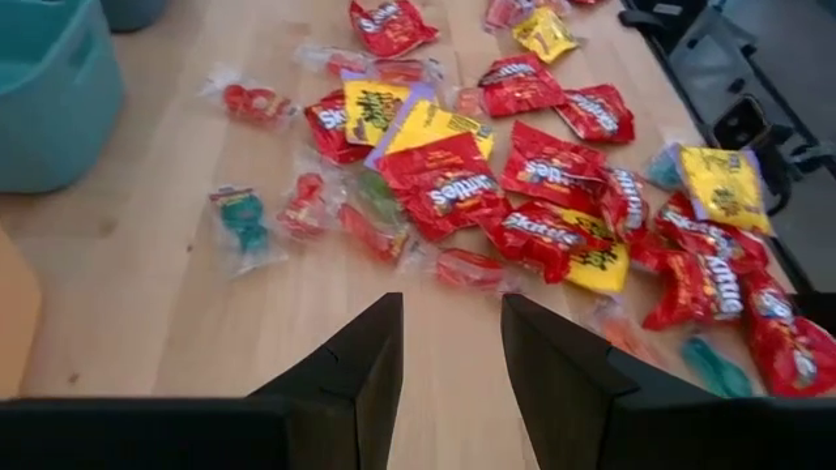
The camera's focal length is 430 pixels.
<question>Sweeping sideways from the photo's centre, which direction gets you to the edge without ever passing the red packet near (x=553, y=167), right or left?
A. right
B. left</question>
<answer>B</answer>
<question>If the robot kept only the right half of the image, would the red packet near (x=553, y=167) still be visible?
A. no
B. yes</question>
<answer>B</answer>
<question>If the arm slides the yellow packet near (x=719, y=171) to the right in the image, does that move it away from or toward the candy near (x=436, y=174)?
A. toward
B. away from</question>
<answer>B</answer>
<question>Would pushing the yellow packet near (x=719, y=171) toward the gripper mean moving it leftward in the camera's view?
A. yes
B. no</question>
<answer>A</answer>
